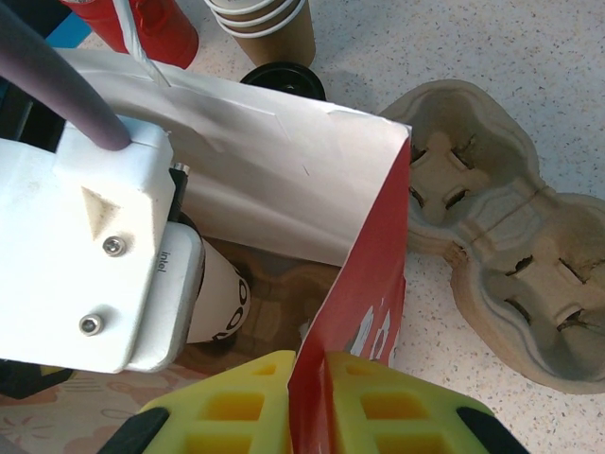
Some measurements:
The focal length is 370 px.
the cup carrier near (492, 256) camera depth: 23.0 centimeters
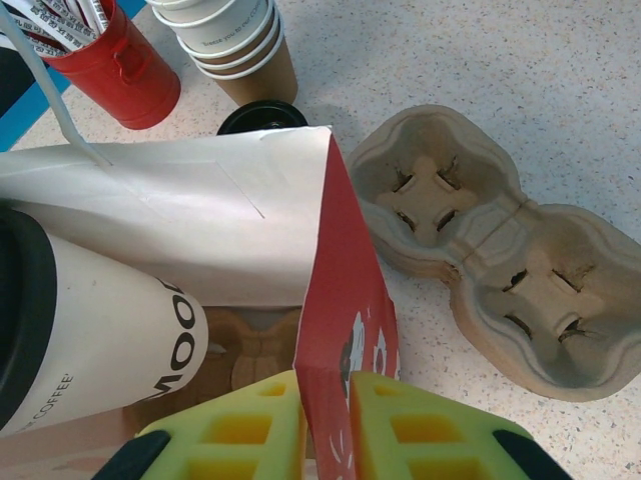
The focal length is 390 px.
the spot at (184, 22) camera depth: 28.8 centimeters
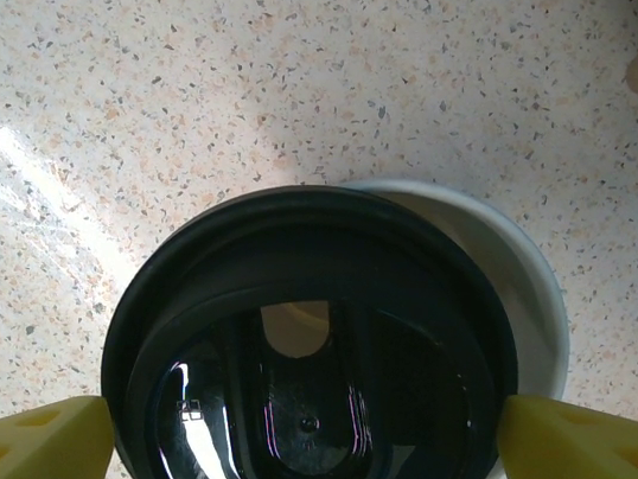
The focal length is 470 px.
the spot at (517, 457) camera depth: 8.7 centimeters
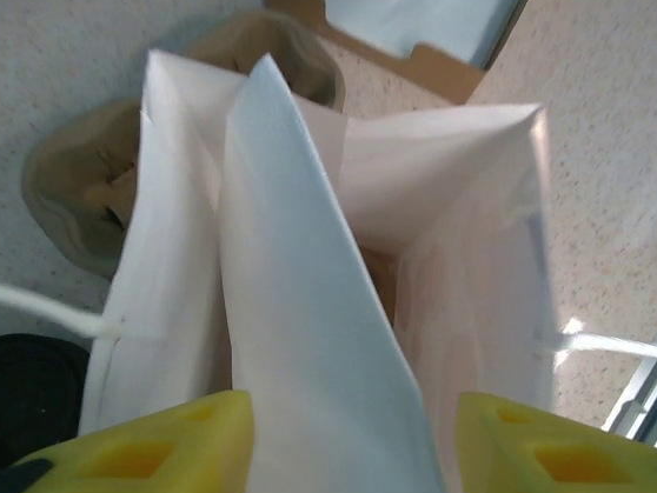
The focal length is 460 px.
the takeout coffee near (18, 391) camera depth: 30.9 centimeters
